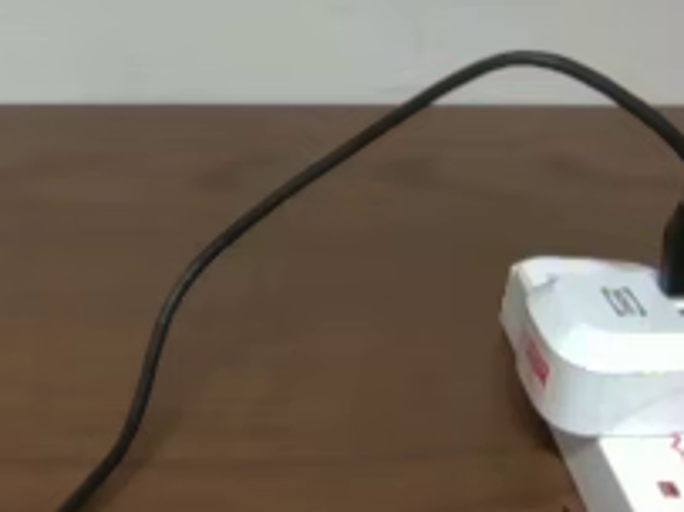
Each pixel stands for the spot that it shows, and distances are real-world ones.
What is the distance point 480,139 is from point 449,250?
11.9cm

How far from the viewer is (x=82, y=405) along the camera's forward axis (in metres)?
0.38

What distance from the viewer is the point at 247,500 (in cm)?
34.7

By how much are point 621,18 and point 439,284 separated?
224 mm

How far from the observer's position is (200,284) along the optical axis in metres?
0.45

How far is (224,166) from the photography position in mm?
546

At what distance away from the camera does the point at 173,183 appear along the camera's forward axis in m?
0.53

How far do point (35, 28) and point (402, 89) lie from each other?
201 mm

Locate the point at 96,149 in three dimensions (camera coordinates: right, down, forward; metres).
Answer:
(-0.125, -0.055, 0.552)

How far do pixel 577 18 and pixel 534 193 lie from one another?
121mm

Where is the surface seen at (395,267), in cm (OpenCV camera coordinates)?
(2.0, 0.5, 47.6)

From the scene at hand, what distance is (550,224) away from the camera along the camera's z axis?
517mm

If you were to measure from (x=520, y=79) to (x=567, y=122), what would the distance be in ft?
0.13

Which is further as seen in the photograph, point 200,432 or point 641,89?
point 641,89

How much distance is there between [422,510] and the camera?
0.35 meters

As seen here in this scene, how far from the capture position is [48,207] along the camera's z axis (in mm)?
499

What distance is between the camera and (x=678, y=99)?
0.65 metres

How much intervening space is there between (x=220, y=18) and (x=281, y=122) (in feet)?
0.21

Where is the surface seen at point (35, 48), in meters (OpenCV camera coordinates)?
(-0.165, -0.113, 0.577)
